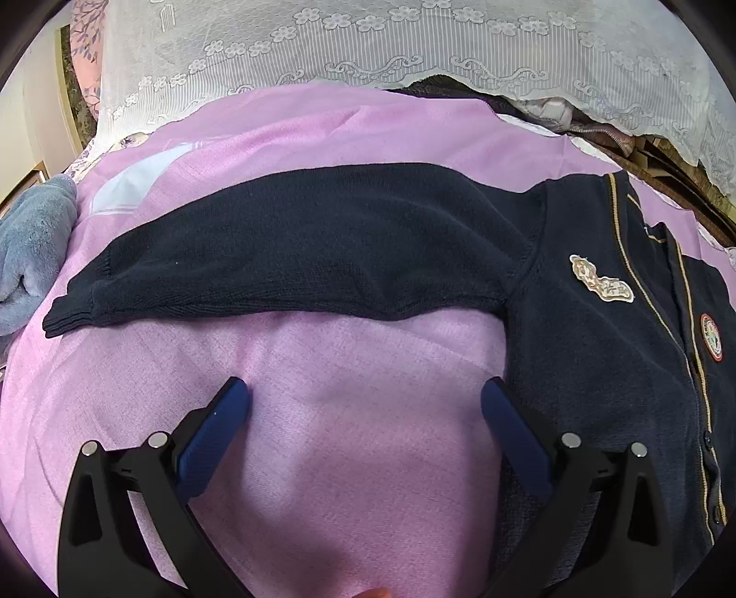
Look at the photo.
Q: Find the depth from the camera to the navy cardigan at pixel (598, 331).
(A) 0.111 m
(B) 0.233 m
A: (A) 0.111 m
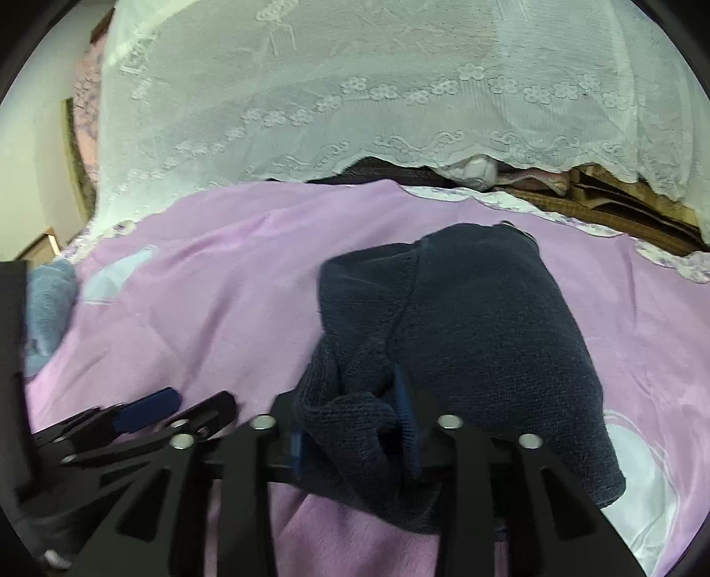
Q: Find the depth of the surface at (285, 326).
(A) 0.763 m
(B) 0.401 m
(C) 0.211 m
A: (C) 0.211 m
